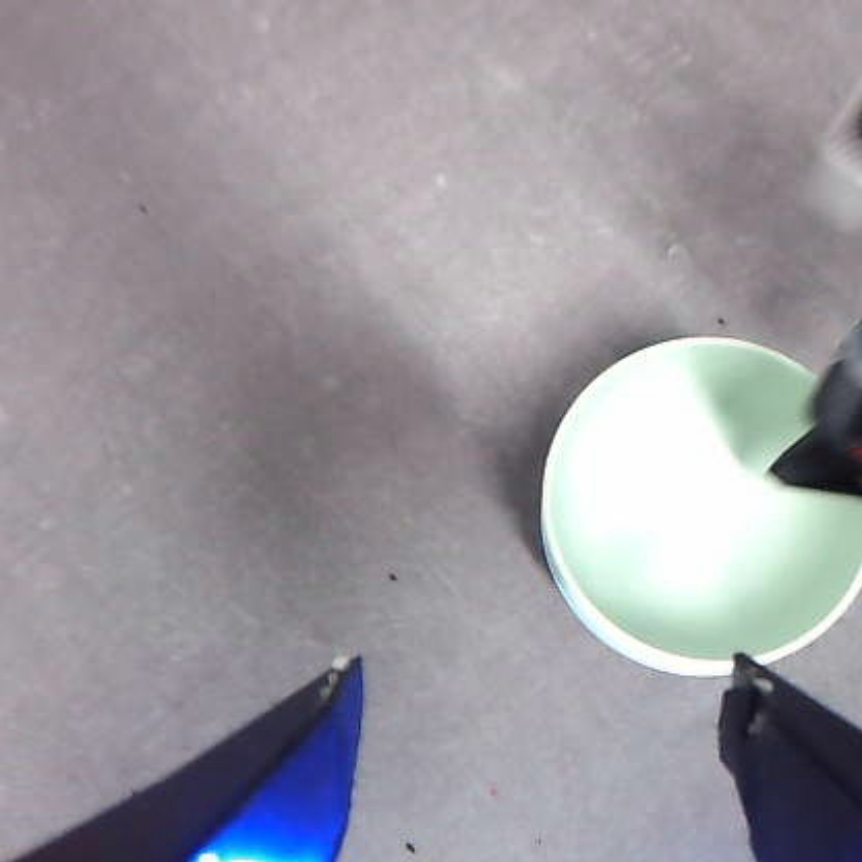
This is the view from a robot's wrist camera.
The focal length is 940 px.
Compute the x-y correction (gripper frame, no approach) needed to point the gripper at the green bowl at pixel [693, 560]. 7.1 cm right, 11.5 cm down
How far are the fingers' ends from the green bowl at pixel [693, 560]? around 32.8 cm
